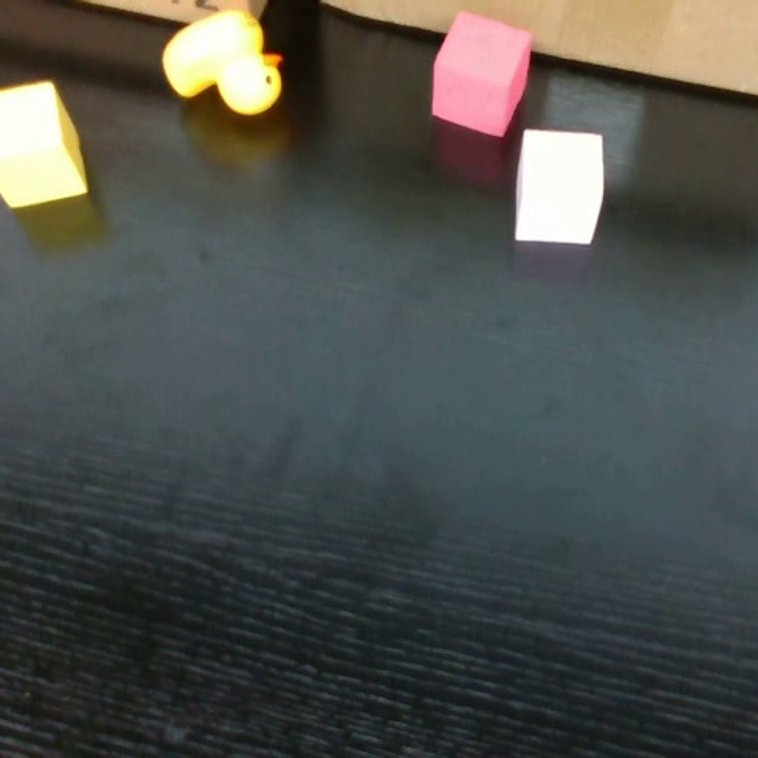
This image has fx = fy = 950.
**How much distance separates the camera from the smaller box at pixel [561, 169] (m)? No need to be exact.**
~0.44 m

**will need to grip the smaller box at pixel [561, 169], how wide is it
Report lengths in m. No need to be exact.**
~0.04 m

